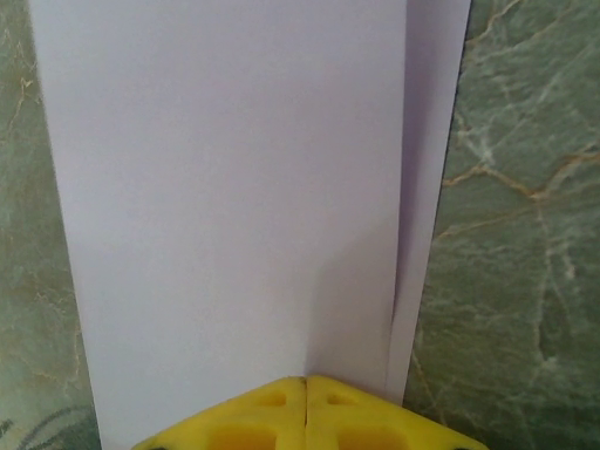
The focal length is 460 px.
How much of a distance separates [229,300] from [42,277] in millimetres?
136

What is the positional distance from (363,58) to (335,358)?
5.4cm

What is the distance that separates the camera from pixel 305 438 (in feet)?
0.220

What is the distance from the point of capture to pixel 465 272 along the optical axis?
70 mm

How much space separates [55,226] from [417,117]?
0.162 meters

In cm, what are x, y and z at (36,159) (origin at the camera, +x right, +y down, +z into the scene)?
(-10.9, -2.7, 19.1)

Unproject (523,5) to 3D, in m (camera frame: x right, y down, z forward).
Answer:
(0.030, -0.030, 0.061)

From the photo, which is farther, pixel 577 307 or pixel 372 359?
pixel 372 359

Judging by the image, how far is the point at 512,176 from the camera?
0.210 feet

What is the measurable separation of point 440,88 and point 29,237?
0.198 metres

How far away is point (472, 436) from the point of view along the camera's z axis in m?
0.071

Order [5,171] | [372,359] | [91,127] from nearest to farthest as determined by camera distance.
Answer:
[372,359] → [91,127] → [5,171]

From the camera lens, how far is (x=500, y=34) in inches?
2.49

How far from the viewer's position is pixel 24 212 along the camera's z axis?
20.8 centimetres

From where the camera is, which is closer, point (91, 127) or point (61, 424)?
point (91, 127)

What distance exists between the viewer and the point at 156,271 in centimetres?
12.0

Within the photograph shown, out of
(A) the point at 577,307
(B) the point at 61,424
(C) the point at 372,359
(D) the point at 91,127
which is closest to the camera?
(A) the point at 577,307

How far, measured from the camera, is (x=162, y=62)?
10.5 cm

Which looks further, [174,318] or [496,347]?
[174,318]

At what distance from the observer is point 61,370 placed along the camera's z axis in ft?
0.638

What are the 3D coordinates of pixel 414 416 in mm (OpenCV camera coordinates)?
(18, 31, 73)
